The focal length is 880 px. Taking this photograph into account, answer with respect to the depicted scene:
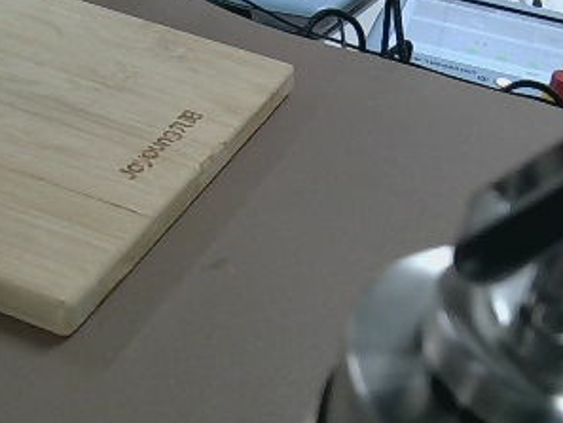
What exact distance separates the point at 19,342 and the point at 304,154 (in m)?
0.190

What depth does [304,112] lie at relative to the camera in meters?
0.494

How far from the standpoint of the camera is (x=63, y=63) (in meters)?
0.462

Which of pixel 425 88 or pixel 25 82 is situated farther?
pixel 425 88

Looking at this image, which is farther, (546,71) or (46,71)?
(546,71)

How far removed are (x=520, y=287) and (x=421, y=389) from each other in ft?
0.053

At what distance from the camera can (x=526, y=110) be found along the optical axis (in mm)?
535

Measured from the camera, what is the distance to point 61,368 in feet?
1.018

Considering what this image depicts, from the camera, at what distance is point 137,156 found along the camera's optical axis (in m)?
0.401

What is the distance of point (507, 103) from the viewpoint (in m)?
0.541

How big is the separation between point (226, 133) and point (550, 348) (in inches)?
13.58

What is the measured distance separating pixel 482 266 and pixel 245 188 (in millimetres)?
333

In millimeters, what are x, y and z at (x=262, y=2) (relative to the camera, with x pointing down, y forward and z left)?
(-187, 804, 17)

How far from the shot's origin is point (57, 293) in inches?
12.52

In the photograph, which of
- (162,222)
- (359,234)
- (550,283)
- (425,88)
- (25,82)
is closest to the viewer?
(550,283)

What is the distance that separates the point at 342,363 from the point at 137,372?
0.225 metres

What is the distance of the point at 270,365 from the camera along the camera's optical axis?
326 mm

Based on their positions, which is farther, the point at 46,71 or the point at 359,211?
the point at 46,71

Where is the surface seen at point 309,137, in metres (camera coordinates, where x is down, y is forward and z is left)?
(-0.039, 0.471, -0.015)

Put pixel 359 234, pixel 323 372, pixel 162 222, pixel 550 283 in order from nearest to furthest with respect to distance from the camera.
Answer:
pixel 550 283 < pixel 323 372 < pixel 162 222 < pixel 359 234

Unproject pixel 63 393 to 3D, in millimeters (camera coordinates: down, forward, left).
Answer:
(63, 301, 75)

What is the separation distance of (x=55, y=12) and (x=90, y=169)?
6.47 inches

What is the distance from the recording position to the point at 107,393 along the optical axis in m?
0.304
